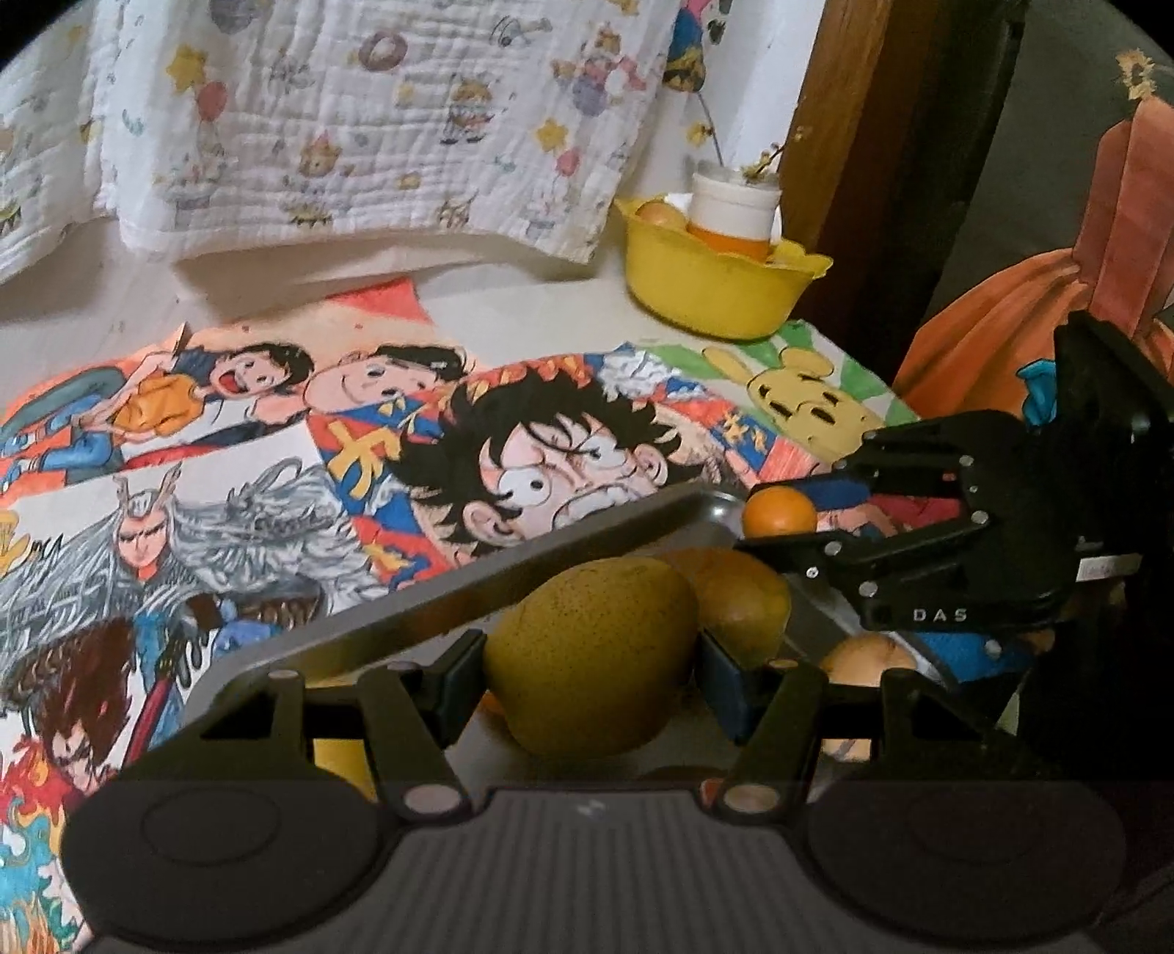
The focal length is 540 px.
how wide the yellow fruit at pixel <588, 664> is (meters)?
Somewhere near 0.054 m.
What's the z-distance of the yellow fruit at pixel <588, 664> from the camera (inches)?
Roughly 5.0 in from the viewpoint.
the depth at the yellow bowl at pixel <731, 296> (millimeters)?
Depth: 440 mm.
